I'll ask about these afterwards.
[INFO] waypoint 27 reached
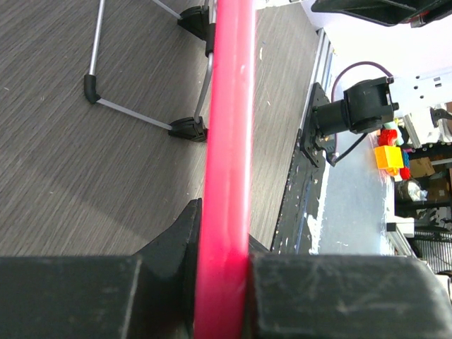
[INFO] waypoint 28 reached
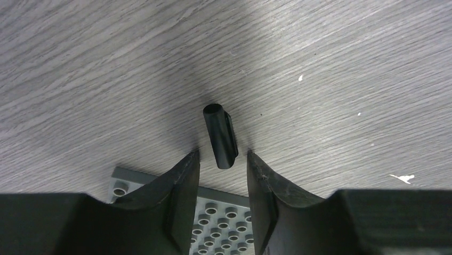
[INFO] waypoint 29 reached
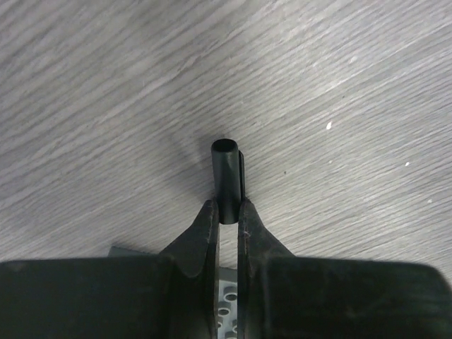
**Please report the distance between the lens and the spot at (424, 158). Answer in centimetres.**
13.7 cm

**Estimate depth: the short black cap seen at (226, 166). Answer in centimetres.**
12.2 cm

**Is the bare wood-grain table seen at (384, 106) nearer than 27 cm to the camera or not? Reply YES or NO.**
YES

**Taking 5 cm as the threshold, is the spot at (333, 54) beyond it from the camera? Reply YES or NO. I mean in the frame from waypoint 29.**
YES

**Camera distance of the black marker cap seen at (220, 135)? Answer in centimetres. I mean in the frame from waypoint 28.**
12.6 cm

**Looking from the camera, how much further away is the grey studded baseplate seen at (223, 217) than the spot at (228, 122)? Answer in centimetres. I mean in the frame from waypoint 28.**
5.3 cm

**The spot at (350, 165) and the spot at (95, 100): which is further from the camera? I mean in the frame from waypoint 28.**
the spot at (350, 165)

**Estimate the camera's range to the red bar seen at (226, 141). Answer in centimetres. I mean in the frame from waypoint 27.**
6.9 cm

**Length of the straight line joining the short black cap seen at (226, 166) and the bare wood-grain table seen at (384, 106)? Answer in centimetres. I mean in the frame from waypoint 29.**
6.9 cm

